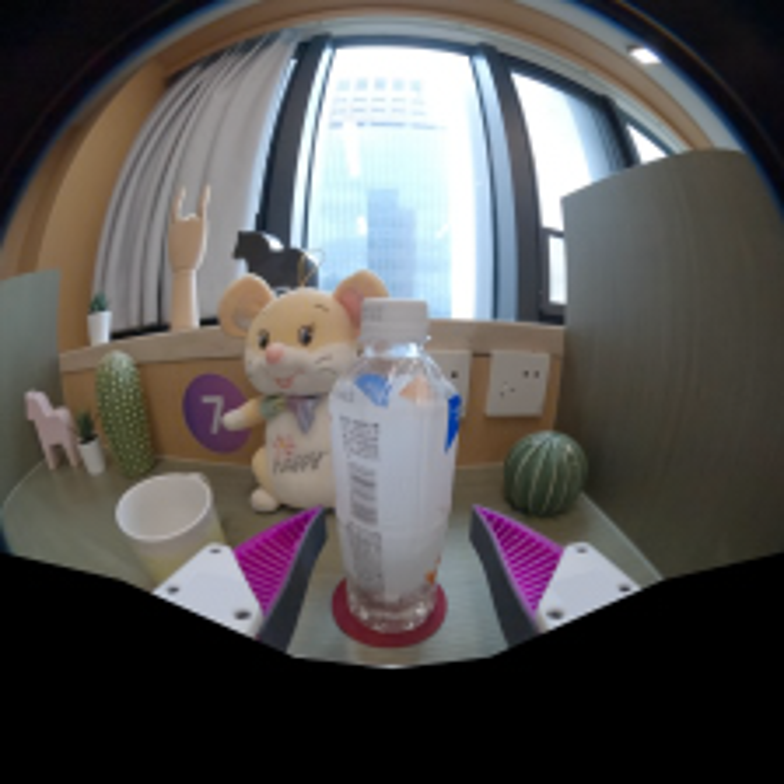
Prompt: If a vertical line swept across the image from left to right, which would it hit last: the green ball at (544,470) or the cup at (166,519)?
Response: the green ball

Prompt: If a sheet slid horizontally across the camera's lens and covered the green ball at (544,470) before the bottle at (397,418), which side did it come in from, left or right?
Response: right

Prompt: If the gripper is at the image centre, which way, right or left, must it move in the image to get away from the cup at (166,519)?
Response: right

